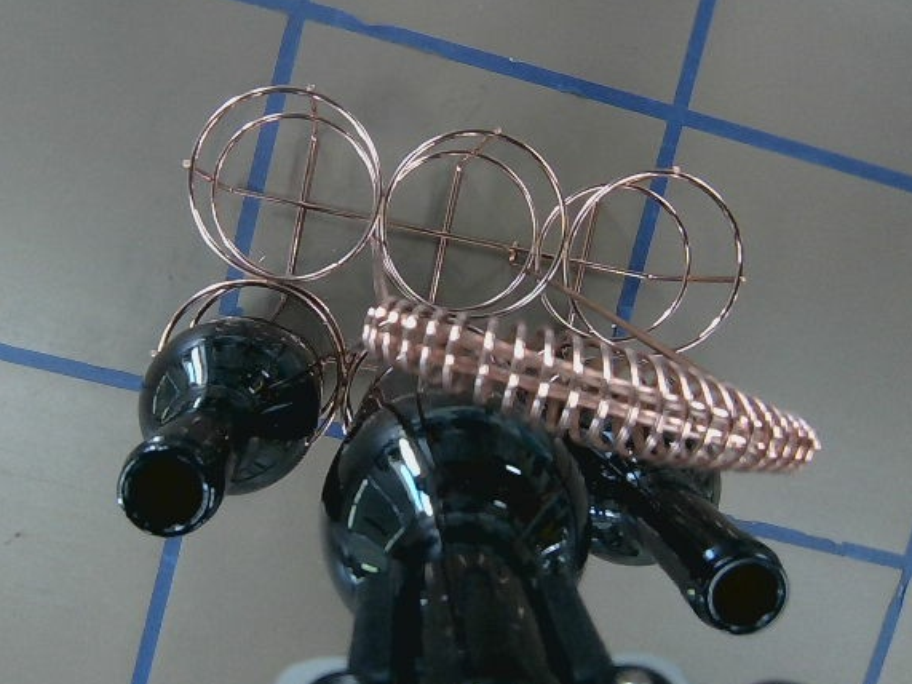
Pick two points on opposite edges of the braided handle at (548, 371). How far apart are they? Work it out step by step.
Physical span ≈ 9.3 cm
Endpoints: (366, 315), (813, 452)
Apparent span = √((813 − 366)² + (452 − 315)²) = 468 px
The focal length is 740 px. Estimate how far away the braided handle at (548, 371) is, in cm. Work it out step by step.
Depth = focal length × physical span ÷ apparent span = 740 × 9.3 ÷ 468 = 14.7 cm
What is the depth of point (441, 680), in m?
0.115
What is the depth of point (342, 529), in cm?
20.0
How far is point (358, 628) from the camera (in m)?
0.135
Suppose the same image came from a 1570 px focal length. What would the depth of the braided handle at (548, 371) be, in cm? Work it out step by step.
Depth = focal length × physical span ÷ apparent span = 1570 × 9.3 ÷ 468 = 31.2 cm
